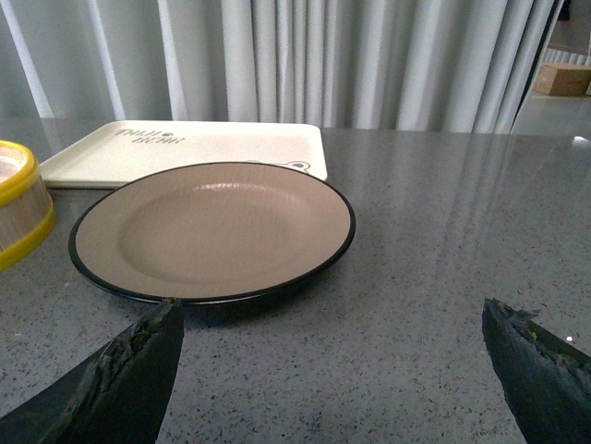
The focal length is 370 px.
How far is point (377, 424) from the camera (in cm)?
20.2
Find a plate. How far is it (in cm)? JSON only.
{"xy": [206, 233], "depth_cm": 33.9}
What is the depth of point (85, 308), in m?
0.28
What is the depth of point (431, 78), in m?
0.67
